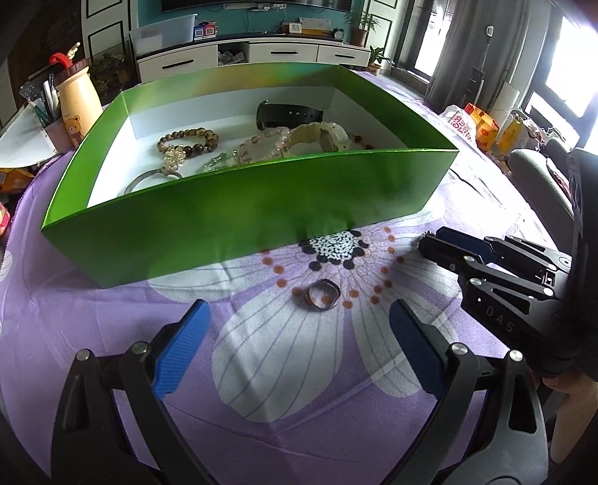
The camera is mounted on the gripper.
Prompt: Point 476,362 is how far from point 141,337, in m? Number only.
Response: 0.170

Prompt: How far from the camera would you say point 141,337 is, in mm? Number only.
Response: 107

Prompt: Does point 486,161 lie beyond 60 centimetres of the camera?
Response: no

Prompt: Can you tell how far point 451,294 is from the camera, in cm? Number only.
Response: 14.8

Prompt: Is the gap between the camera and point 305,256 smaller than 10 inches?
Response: yes

